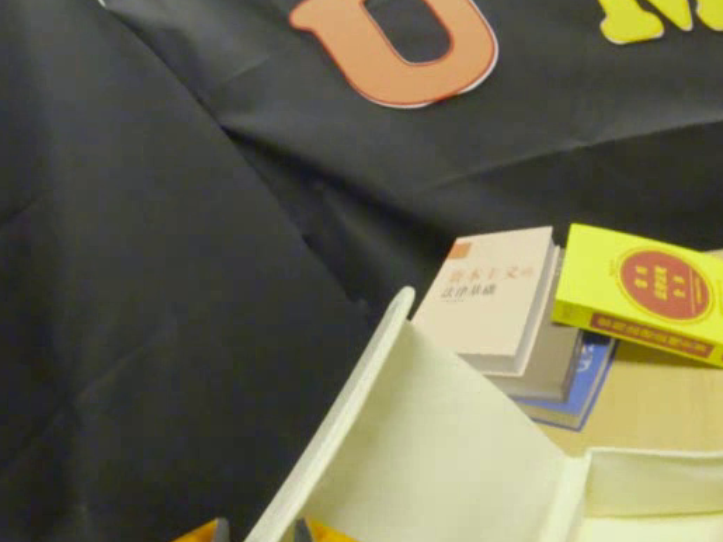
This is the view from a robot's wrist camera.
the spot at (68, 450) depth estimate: 60.8 centimeters
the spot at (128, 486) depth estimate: 66.4 centimeters
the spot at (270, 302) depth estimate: 90.1 centimeters
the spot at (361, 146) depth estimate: 83.1 centimeters
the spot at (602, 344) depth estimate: 50.9 centimeters
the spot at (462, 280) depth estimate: 65.6 centimeters
